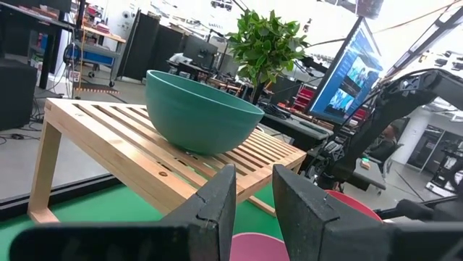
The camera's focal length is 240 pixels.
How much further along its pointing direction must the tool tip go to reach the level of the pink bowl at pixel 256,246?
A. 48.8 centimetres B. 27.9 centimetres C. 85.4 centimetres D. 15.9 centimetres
D
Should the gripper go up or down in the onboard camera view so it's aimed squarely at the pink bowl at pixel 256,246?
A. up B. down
B
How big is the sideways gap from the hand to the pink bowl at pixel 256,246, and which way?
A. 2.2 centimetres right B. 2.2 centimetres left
A
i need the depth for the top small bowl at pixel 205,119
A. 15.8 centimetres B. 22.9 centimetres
B
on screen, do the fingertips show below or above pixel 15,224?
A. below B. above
B
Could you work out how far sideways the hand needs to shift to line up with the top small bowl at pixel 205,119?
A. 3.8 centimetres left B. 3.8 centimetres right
A
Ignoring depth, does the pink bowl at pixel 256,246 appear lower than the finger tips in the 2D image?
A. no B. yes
B
